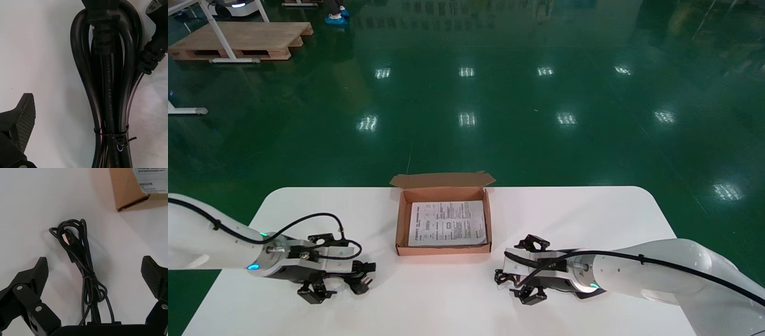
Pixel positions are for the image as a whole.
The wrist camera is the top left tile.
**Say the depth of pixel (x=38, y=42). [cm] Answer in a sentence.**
Pixel (x=38, y=42) is at a depth of 18.3 centimeters.

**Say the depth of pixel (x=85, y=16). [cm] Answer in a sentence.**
Pixel (x=85, y=16) is at a depth of 13.2 centimeters.

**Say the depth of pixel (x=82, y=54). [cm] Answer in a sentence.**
Pixel (x=82, y=54) is at a depth of 14.0 centimeters.

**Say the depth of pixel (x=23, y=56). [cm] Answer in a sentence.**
Pixel (x=23, y=56) is at a depth of 19.2 centimeters.

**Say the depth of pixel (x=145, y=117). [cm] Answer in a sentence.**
Pixel (x=145, y=117) is at a depth of 17.0 centimeters.

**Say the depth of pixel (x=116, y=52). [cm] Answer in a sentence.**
Pixel (x=116, y=52) is at a depth of 13.6 centimeters.

